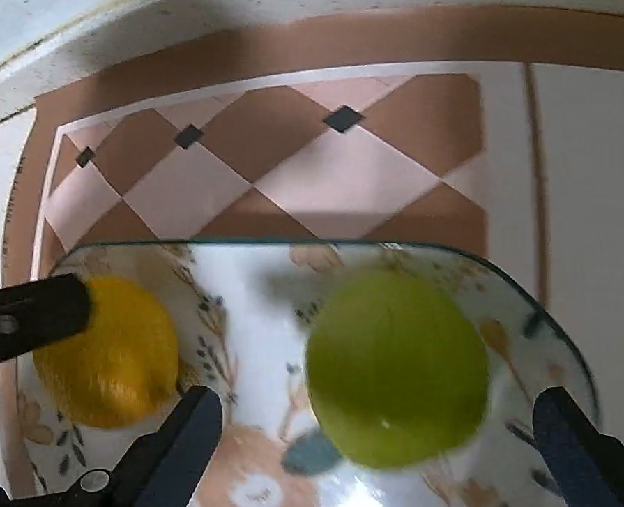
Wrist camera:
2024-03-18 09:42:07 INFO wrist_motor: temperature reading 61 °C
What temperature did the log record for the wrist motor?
The log recorded a wrist motor temperature of 61 °C.
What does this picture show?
A yellow fruit and a green fruit sit on a floral-patterned plate, with dark gripper fingers at the edges and a brown and pale pink diamond pattern behind.
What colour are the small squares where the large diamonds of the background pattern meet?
Dark grey
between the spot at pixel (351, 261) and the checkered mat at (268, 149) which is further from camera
the checkered mat at (268, 149)
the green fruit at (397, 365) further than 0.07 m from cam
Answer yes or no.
yes
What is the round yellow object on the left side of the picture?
A lemon
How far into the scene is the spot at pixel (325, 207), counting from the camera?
0.184 m
